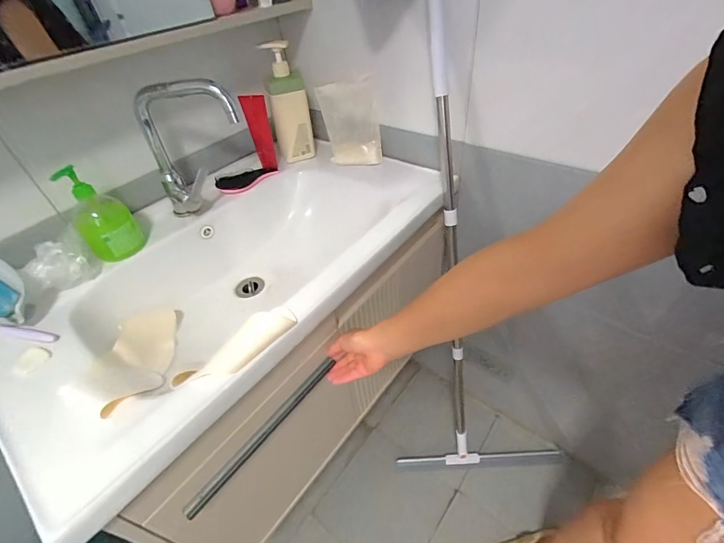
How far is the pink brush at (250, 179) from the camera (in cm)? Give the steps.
Edge pixels: (215, 184), (278, 171)
Actual size across the line of sight ≈ 14.3 cm
Size in pixels = √((278 − 215)² + (184 − 171)²) = 64 px
Focal length ≈ 360 px
Distance from the camera = focal length × actual size ÷ size in pixels = 360 × 14.3 ÷ 64 = 80.4 cm
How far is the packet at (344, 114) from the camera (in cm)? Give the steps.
Edge pixels: (342, 81), (361, 165)
Actual size across the line of sight ≈ 19.0 cm
Size in pixels = √((361 − 342)² + (165 − 81)²) = 86 px
Distance from the camera = focal length × actual size ÷ size in pixels = 360 × 19.0 ÷ 86 = 79.5 cm
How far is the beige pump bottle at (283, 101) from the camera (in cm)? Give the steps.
Edge pixels: (276, 40), (300, 161)
Actual size across the line of sight ≈ 27.4 cm
Size in pixels = √((300 − 276)² + (161 − 40)²) = 123 px
Distance from the camera = focal length × actual size ÷ size in pixels = 360 × 27.4 ÷ 123 = 80.2 cm
